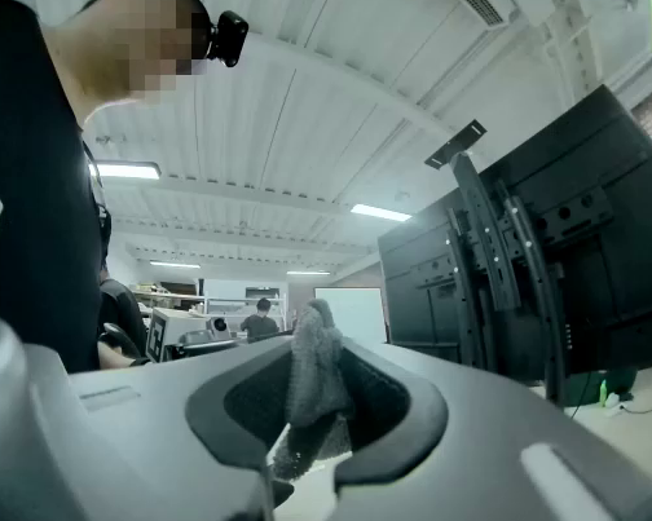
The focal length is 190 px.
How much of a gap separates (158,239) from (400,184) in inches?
189.44

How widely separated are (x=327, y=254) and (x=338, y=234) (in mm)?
919

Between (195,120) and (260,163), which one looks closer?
(195,120)

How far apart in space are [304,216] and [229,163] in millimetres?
1520

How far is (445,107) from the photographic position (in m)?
1.33

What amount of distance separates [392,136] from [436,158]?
4.479 ft

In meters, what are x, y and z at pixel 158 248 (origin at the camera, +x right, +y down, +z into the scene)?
(-4.064, -0.186, 3.885)

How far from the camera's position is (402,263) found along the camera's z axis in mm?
912

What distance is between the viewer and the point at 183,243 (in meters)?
3.77

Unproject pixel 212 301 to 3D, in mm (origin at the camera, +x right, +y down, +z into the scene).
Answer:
(-2816, 1085, 4496)

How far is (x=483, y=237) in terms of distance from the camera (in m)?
0.49

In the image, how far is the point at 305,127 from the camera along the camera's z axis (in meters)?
1.57

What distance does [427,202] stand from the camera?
9.478ft

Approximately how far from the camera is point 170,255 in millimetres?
4159

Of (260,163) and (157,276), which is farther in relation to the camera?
(157,276)

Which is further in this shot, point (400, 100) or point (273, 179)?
point (273, 179)

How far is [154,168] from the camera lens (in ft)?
4.14
